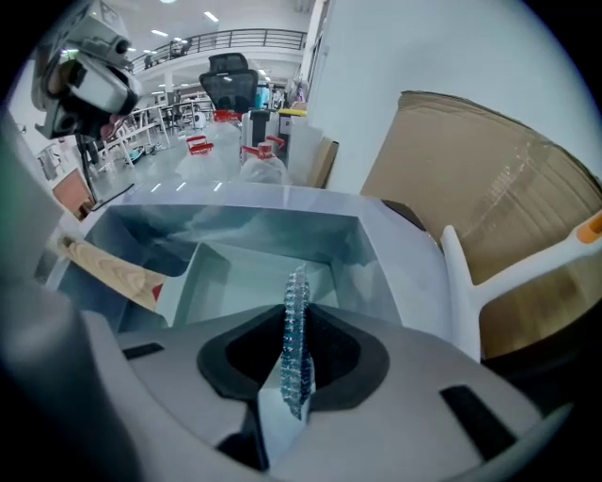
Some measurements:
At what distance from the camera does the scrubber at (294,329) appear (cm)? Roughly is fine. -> roughly 9cm
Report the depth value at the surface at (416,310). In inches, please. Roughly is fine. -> roughly 3in
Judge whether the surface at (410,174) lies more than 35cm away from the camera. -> no
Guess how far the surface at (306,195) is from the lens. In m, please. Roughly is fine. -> roughly 0.17m
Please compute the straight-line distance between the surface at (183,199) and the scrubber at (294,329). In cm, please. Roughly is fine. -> roughly 17cm
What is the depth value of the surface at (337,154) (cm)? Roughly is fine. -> roughly 63cm
